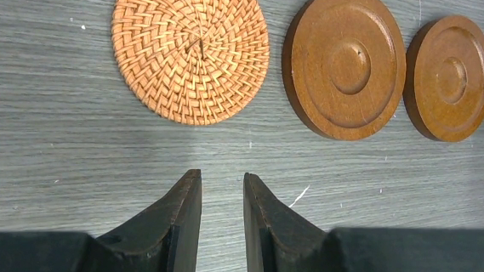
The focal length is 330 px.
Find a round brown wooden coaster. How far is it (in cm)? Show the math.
Location: (449, 83)
Edges: (444, 140), (454, 16)
Size in pixels = sqrt((454 - 444)^2 + (140 - 16)^2) = 124 px
True size ≈ 10.6 cm
Distance = focal length * true size / size in pixels = 330 * 10.6 / 124 = 28.2 cm
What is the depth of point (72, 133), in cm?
17.7
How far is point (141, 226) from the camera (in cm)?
8.4
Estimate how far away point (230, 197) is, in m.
0.22
